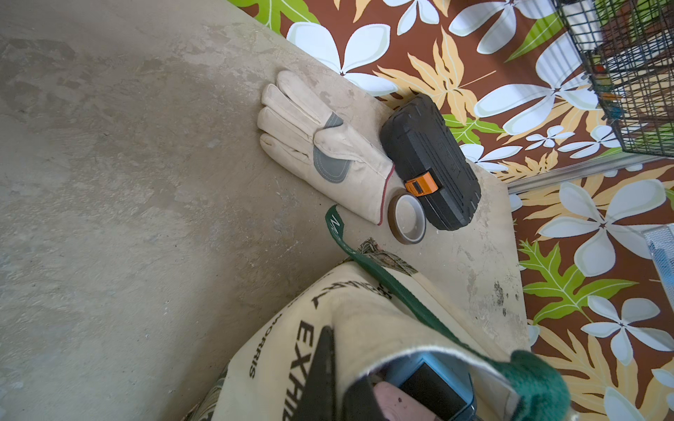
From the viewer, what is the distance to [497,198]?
2.350 ft

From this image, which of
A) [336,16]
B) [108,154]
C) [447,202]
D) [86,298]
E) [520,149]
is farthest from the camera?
[520,149]

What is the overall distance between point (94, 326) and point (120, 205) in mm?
99

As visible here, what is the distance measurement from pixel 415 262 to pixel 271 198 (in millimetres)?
291

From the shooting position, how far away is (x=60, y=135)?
20.9cm

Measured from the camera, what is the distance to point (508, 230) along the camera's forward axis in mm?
720

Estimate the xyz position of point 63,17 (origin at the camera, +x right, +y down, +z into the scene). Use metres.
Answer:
(-0.263, -0.173, 0.227)

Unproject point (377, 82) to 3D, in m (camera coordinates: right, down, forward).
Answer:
(0.083, -0.232, 0.466)

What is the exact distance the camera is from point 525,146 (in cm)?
62.4

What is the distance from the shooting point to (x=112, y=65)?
24.1 centimetres

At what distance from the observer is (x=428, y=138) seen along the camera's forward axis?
42.9 cm

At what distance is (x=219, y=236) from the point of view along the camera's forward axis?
0.265m

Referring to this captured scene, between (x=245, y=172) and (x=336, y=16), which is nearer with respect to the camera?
(x=245, y=172)

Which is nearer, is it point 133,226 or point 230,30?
point 133,226

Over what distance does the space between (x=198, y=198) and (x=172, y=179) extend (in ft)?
0.100

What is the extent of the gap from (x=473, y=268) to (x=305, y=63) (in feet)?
1.789

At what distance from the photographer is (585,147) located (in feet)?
2.005

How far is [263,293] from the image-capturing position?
0.915 feet

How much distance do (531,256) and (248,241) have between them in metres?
0.874

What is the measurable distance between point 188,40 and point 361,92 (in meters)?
0.284

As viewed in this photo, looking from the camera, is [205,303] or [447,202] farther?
[447,202]

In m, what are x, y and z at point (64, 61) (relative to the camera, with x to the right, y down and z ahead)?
(-0.255, -0.128, 0.220)

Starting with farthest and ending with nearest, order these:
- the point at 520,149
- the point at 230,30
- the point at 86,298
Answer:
1. the point at 520,149
2. the point at 230,30
3. the point at 86,298
